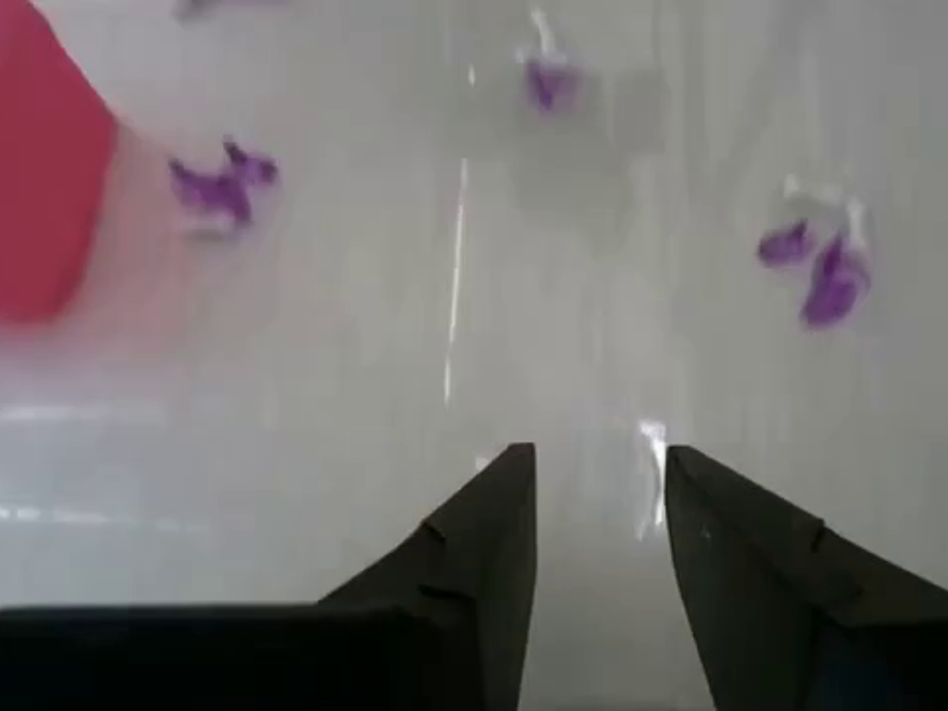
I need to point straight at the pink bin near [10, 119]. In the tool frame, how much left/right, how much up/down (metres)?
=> Go 0.204 m to the left and 0.060 m up.
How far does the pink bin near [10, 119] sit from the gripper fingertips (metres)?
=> 0.260 m from the fingertips.
